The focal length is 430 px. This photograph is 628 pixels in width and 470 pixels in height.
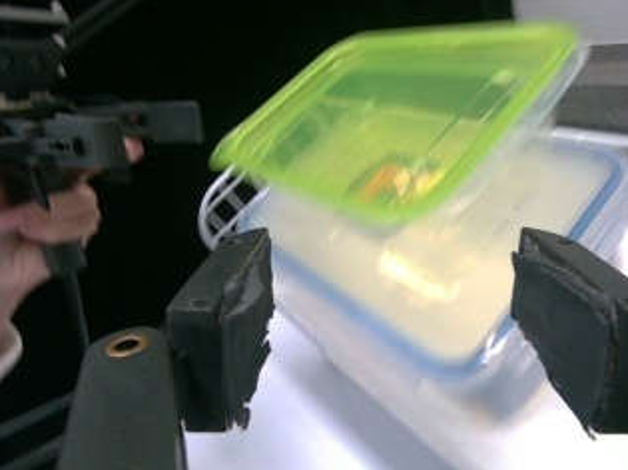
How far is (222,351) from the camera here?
0.231 ft

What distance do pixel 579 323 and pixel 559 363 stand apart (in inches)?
0.47

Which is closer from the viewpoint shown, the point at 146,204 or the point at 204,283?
the point at 204,283

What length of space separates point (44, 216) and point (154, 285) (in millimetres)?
1017

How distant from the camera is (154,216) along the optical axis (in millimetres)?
1176

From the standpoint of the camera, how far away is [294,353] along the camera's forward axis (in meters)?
0.556

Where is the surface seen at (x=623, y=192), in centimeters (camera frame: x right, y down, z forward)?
(12.3, -1.7, 16.1)

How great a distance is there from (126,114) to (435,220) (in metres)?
0.205

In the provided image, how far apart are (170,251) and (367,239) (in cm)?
110.2

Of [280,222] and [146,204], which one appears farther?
[146,204]

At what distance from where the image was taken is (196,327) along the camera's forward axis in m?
0.070

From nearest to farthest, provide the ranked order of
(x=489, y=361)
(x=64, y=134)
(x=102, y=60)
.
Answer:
1. (x=489, y=361)
2. (x=64, y=134)
3. (x=102, y=60)

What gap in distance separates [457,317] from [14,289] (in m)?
0.294

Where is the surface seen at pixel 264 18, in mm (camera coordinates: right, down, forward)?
(-130, -579, 1173)

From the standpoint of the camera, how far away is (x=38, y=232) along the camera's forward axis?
0.275 meters

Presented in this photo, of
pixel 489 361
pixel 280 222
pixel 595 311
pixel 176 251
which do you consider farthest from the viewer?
pixel 176 251

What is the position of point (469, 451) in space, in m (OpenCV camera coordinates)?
(0.134, 0.186, 0.359)

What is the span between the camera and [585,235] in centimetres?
15.5

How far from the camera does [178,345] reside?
7.1 centimetres

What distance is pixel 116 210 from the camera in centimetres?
113.0

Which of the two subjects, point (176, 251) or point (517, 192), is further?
point (176, 251)

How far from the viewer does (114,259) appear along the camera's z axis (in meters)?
1.171

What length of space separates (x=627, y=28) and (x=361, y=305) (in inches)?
72.18
